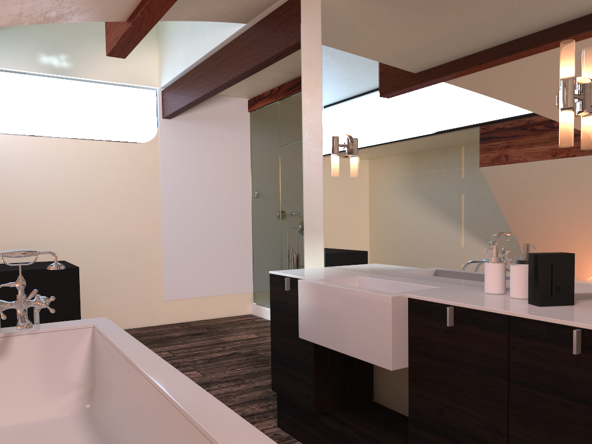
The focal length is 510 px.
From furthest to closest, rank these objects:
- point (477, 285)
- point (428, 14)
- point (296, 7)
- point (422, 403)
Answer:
point (296, 7)
point (428, 14)
point (477, 285)
point (422, 403)

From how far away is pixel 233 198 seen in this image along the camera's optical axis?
19.3ft

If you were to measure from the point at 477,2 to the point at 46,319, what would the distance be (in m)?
3.56

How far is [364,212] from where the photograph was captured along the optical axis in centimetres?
260

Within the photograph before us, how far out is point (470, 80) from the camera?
2.03 m

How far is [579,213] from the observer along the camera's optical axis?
65.6 inches

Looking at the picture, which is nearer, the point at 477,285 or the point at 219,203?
the point at 477,285

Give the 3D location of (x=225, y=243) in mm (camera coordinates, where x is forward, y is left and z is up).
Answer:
(5835, 807, -14)

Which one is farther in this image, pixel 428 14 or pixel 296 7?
pixel 296 7

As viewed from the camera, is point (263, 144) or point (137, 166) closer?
point (137, 166)

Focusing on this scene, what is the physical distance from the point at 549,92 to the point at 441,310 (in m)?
0.83

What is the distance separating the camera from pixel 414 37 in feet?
7.50

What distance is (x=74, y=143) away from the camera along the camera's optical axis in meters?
4.98

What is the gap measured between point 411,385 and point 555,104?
110 centimetres

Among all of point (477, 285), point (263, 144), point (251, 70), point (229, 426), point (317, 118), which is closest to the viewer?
point (229, 426)

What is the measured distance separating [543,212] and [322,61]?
63.2 inches

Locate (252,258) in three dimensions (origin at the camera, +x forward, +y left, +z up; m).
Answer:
(6.01, 0.51, -0.18)

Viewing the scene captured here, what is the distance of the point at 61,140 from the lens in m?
4.92

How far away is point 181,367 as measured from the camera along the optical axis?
391 cm

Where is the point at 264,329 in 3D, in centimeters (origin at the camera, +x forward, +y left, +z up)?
(520, 32, -89)

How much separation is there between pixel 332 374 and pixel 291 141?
10.5 ft

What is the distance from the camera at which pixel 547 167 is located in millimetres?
1758

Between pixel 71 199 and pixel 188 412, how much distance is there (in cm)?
425
